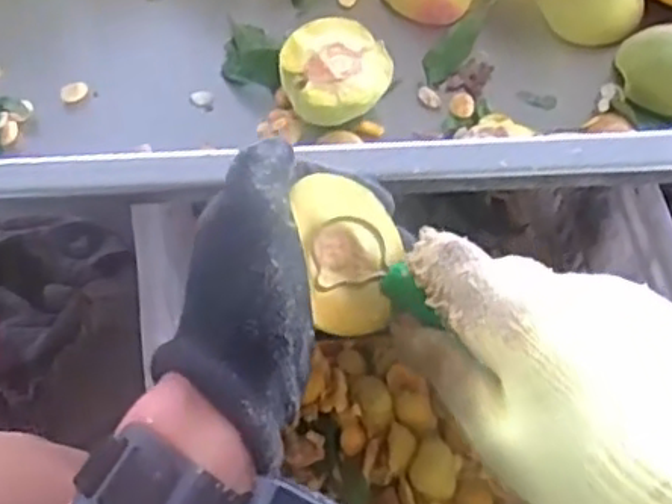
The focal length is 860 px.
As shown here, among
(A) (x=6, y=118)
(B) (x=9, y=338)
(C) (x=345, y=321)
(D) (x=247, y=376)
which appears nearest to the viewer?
(D) (x=247, y=376)

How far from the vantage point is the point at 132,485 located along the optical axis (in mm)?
282

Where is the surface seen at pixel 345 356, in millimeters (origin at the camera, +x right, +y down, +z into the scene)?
(7, 80, 658)

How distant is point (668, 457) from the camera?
28.6cm

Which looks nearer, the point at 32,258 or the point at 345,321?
the point at 345,321

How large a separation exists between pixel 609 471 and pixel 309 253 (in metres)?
0.14

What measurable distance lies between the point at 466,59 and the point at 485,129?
0.184 ft

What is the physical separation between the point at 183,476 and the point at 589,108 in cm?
32.6

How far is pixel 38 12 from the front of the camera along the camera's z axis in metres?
0.54

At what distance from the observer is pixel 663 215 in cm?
57.0

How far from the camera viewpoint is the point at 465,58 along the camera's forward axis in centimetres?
51.1

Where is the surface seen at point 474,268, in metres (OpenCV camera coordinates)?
(0.052, 0.006, 0.325)

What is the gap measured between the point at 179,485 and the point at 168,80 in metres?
0.29

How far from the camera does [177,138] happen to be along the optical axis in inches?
19.36

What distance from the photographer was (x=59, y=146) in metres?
0.49

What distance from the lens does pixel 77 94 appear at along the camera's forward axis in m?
0.50

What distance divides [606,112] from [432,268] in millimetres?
204

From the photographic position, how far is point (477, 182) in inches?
16.61

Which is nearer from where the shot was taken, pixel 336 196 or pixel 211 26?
pixel 336 196

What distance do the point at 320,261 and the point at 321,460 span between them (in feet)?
1.09

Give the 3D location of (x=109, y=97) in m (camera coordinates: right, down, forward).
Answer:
(-0.134, -0.092, 0.505)

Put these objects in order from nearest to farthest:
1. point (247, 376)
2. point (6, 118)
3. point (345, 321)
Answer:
point (247, 376)
point (345, 321)
point (6, 118)

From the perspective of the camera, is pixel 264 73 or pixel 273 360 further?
pixel 264 73
